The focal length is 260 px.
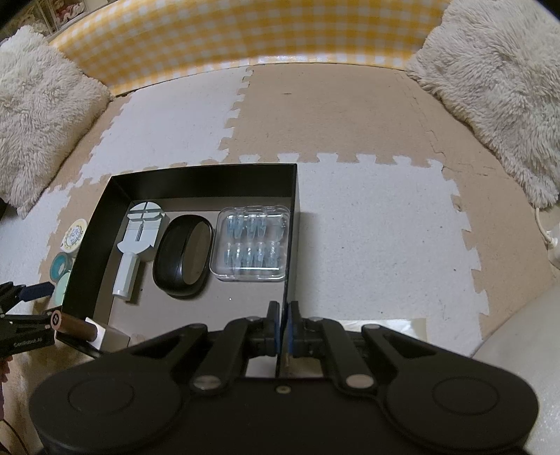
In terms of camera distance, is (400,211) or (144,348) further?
(400,211)

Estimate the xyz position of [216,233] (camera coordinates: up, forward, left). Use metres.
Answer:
(0.009, 0.247, 0.067)

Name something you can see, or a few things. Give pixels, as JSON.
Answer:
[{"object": "black box", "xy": [292, 224]}]

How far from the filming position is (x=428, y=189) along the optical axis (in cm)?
26.8

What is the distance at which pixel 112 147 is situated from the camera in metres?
0.366

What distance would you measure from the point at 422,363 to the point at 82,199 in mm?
452

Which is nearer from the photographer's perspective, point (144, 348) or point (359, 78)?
point (144, 348)

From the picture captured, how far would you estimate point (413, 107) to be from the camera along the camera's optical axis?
0.343 metres

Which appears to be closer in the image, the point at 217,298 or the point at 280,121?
the point at 217,298

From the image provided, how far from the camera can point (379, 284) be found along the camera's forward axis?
0.224 metres

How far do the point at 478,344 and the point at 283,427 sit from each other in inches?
9.46

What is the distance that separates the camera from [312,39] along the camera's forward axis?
1.252ft

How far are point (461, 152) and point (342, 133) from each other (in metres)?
0.179

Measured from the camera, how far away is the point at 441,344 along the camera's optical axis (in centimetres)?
19.2

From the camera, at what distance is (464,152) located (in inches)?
11.57

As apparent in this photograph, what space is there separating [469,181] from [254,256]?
0.283 metres

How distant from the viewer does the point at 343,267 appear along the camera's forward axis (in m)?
0.235

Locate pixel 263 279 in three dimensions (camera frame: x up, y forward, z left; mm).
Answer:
(-32, 231, 20)
